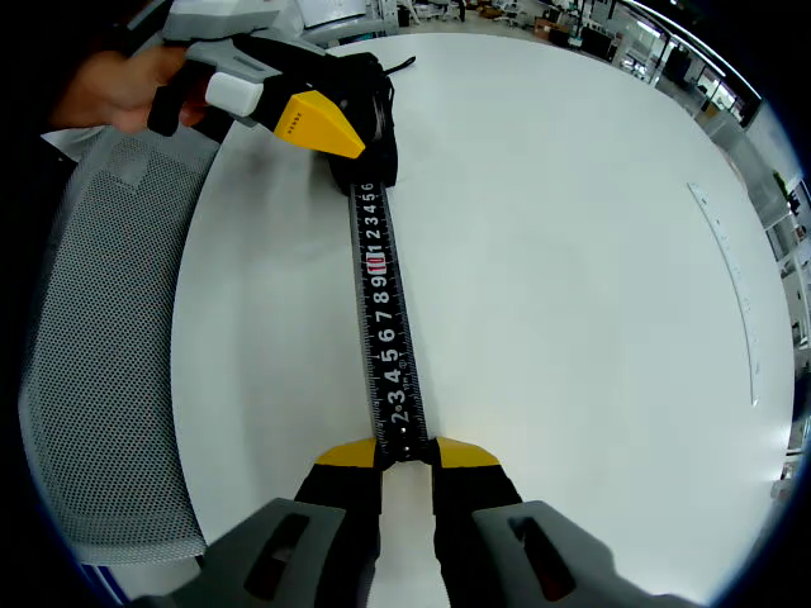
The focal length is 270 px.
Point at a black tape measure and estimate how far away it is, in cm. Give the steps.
Pixel: (395, 399)
Endpoints: (359, 327), (407, 319)
Apparent size = √((407 - 359)² + (327 - 319)²) = 49 px
Actual size ≈ 2.3 cm
Distance = focal length · actual size / apparent size = 270 · 2.3 / 49 = 12.7 cm
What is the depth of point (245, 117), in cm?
9.6
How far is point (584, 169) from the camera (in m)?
0.173
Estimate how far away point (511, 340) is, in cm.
13.9
